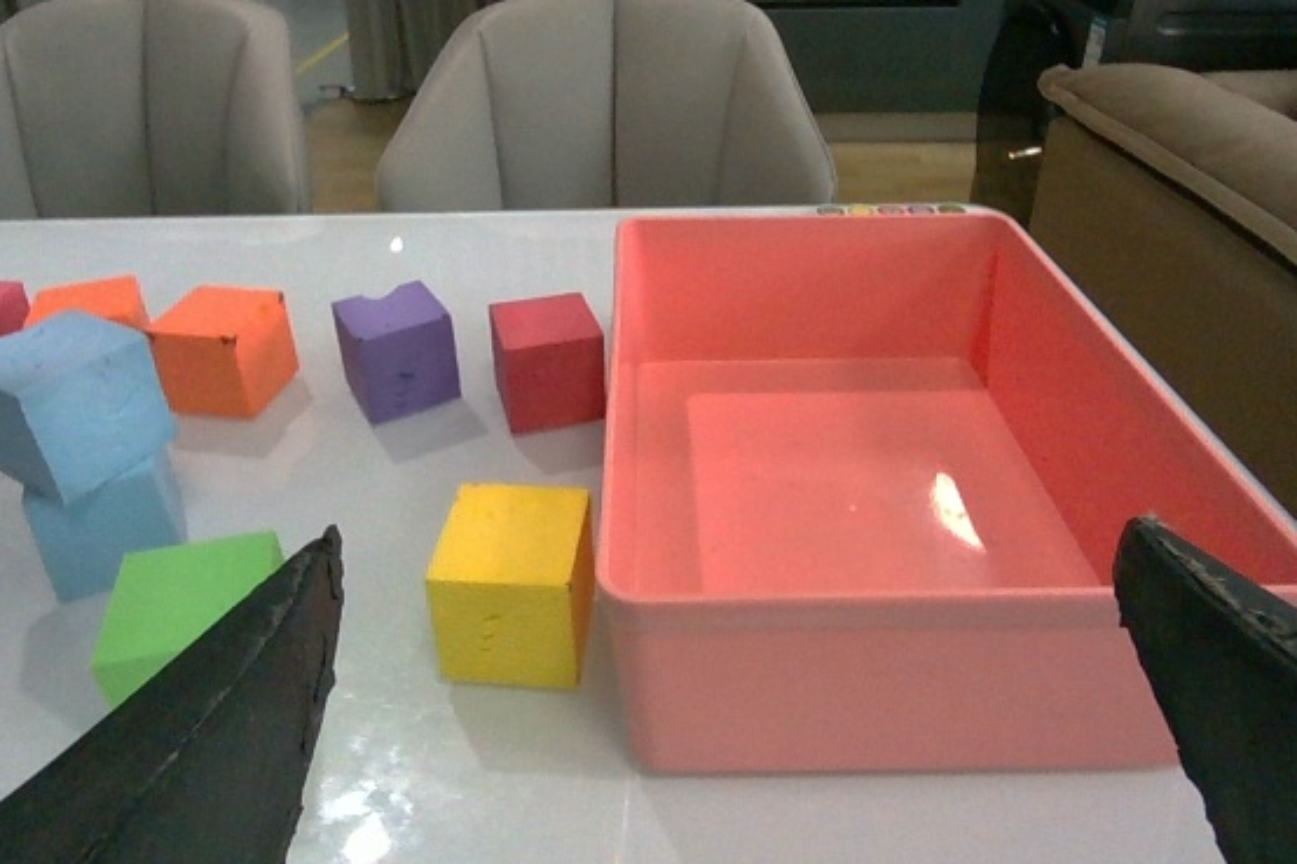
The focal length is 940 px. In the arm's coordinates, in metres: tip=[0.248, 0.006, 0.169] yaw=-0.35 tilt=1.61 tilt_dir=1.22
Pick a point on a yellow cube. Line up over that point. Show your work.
Yellow cube: at (513, 579)
Spot straight below the gripper: below the image
Gap right in the image: about -0.056 m
Gap up in the image: about 0.208 m
Image right, in the arm's axes = (cos(yaw), sin(yaw)) = (cos(-0.35), sin(-0.35)) = (0.939, -0.343)
Image up, in the arm's axes = (-sin(yaw), cos(yaw)) = (0.343, 0.939)
Move = gap right * image right + gap up * image up = -0.056 * (0.939, -0.343) + 0.208 * (0.343, 0.939) = (0.019, 0.215) m
New position = tip + move = (0.248, 0.006) + (0.019, 0.215) = (0.267, 0.221) m
Length of the move = sqrt(0.019^2 + 0.215^2) = 0.216 m
Lined up already (within 0.02 m)? 0.216 >= 0.02, so no
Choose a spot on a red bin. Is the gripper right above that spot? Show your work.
Red bin: at (918, 647)
Spot straight below the gripper: below the image
Gap right in the image: about 0.090 m
Gap up in the image: about 0.154 m
Image right, in the arm's axes = (cos(yaw), sin(yaw)) = (cos(-0.35), sin(-0.35)) = (0.939, -0.343)
Image up, in the arm's axes = (-sin(yaw), cos(yaw)) = (0.343, 0.939)
Move = gap right * image right + gap up * image up = 0.090 * (0.939, -0.343) + 0.154 * (0.343, 0.939) = (0.137, 0.114) m
New position = tip + move = (0.248, 0.006) + (0.137, 0.114) = (0.385, 0.120) m
Length of the move = sqrt(0.137^2 + 0.114^2) = 0.178 m
Lined up (within 0.02 m)? 0.178 >= 0.02, so no
